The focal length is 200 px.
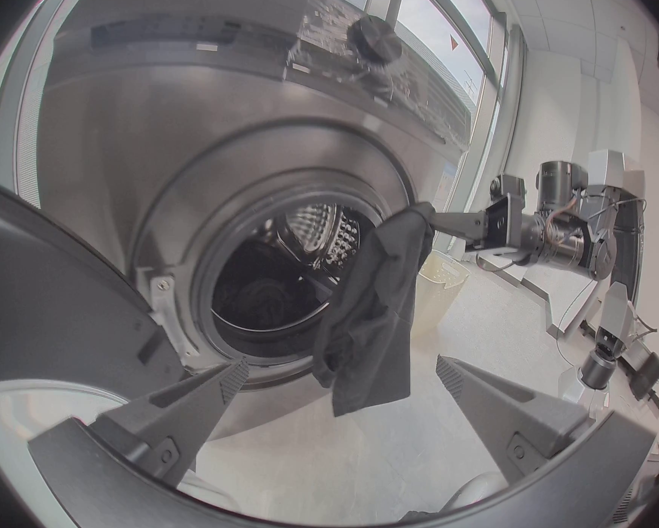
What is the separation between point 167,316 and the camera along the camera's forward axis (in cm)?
17.7

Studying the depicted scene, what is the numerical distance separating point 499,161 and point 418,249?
228.1 centimetres

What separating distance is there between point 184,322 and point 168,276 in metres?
0.064

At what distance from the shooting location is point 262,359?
0.309 meters

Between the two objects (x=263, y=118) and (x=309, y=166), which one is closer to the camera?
(x=263, y=118)

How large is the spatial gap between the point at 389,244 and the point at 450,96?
0.307 meters

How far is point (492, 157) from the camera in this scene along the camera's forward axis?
1.435 m

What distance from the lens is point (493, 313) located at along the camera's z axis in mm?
1190

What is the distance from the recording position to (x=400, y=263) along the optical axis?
6.66 inches

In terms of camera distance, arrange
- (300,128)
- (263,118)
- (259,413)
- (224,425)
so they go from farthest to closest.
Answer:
(259,413), (224,425), (300,128), (263,118)

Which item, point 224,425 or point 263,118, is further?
point 224,425

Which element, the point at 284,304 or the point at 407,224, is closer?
the point at 407,224

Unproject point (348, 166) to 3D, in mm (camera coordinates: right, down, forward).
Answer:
(22, -114, 216)

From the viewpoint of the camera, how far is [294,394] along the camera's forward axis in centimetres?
54.1

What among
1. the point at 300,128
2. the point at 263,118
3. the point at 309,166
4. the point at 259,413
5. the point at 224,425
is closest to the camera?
the point at 263,118

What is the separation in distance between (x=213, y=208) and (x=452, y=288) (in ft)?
2.978

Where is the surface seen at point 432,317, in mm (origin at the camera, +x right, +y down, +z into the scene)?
(491, 261, 854)

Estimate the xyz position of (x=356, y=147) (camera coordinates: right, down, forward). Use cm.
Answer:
(3.0, -13.3, 20.3)

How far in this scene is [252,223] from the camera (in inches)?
7.26

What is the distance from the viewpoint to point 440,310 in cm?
85.5

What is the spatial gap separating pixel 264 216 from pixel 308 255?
1.542 feet

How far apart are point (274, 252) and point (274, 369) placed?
307 millimetres

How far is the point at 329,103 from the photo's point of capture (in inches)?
6.09
